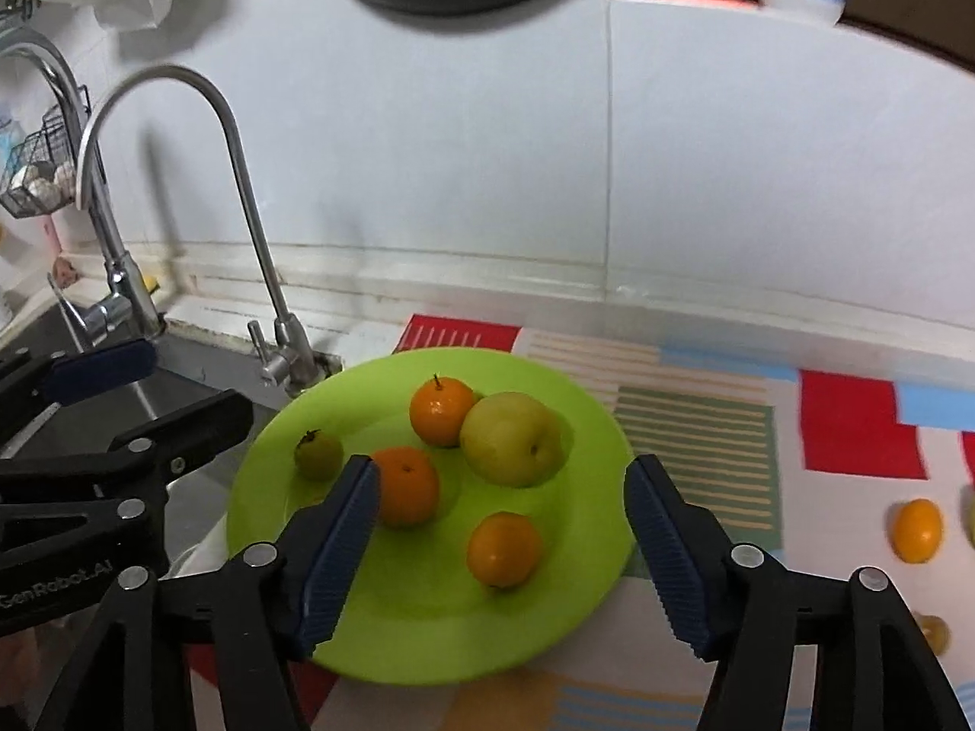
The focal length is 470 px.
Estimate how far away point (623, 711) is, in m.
0.141
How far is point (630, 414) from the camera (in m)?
0.282
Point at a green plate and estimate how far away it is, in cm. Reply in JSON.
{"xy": [417, 620], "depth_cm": 17.4}
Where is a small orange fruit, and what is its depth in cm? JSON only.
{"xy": [506, 544], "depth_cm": 18.5}
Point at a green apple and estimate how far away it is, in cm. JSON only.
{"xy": [510, 438], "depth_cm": 22.1}
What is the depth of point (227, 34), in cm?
29.6
